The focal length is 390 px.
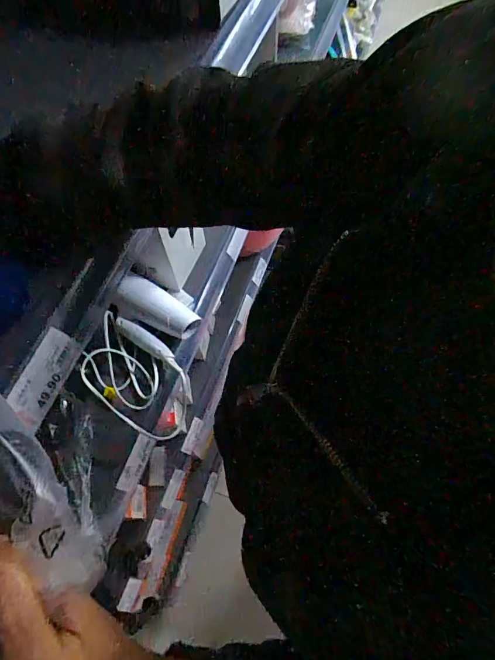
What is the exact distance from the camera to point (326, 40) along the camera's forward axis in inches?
46.17

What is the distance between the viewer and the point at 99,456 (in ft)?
2.032

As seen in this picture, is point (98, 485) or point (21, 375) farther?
point (98, 485)

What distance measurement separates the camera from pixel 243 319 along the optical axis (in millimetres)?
1174

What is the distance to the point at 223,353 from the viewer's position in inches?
45.65

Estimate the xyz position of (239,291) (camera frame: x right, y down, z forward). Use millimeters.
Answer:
(-25, -114, 1162)

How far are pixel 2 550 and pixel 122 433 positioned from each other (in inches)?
18.41

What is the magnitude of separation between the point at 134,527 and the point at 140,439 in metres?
0.336

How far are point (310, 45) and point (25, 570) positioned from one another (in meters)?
1.380

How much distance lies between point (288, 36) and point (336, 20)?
8.83 inches

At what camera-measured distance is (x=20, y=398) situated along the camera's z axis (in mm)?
335

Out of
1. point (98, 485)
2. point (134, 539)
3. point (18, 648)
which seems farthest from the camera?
point (134, 539)

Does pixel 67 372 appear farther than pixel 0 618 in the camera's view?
Yes

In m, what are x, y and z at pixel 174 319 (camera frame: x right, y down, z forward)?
(-0.130, -0.019, 0.689)

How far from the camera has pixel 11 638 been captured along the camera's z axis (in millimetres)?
184

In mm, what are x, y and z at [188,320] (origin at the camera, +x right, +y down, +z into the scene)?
(-104, -16, 688)

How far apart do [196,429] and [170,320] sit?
0.424 metres

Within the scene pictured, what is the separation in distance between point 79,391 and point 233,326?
0.587 meters

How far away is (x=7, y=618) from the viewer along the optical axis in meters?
0.186

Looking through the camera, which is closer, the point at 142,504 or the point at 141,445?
the point at 141,445

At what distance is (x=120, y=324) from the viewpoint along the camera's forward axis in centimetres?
69.0

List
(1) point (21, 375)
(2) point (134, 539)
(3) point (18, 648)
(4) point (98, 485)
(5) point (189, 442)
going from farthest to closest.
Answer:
(5) point (189, 442) → (2) point (134, 539) → (4) point (98, 485) → (1) point (21, 375) → (3) point (18, 648)

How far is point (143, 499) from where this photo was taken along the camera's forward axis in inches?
35.23
